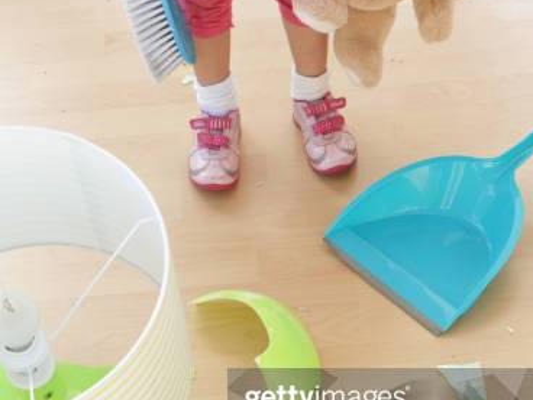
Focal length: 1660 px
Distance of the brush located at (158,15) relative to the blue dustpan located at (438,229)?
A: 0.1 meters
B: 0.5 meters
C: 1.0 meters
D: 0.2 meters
B
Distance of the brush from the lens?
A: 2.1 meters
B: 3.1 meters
A
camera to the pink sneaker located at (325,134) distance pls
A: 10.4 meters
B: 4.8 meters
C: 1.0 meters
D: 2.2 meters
D
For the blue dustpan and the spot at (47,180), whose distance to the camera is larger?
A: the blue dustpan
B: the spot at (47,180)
A
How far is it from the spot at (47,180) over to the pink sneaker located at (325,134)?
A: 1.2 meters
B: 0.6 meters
B
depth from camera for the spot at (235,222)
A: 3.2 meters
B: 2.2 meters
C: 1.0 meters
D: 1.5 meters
B
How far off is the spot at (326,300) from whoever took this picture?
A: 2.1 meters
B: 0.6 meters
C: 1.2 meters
A
